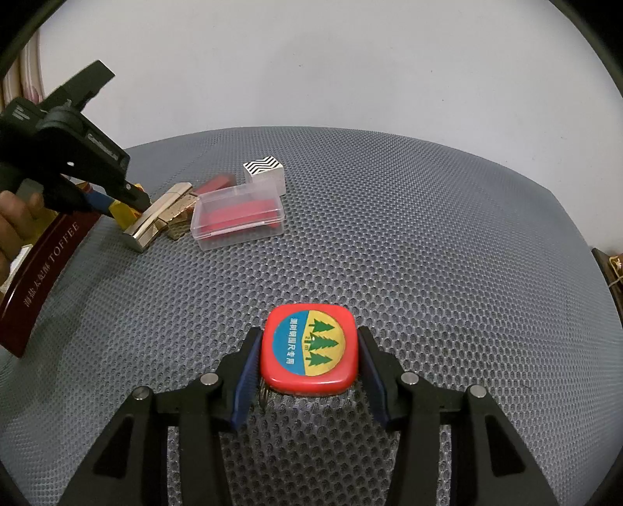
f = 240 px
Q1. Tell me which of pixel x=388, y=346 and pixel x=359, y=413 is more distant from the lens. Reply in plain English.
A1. Between pixel x=388, y=346 and pixel x=359, y=413, the object deeper in the scene is pixel x=388, y=346.

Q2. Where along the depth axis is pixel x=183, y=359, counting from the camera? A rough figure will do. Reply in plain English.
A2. Relative to the camera, pixel x=183, y=359 sits at a depth of 0.13 m.

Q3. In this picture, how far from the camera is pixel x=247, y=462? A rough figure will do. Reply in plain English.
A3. The camera sees pixel x=247, y=462 at a depth of 0.09 m.

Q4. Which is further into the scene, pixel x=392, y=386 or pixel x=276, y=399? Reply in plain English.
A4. Of pixel x=392, y=386 and pixel x=276, y=399, the one with the larger depth is pixel x=276, y=399.

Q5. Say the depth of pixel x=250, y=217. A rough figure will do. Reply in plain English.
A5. The distance between the camera and pixel x=250, y=217 comes out to 0.18 m.

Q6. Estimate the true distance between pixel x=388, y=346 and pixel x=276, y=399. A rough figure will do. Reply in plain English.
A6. Straight-line distance, pixel x=388, y=346 to pixel x=276, y=399: 0.07 m.

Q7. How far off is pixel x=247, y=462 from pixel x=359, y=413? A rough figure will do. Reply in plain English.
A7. Going straight from pixel x=359, y=413 to pixel x=247, y=462 covers 0.06 m.

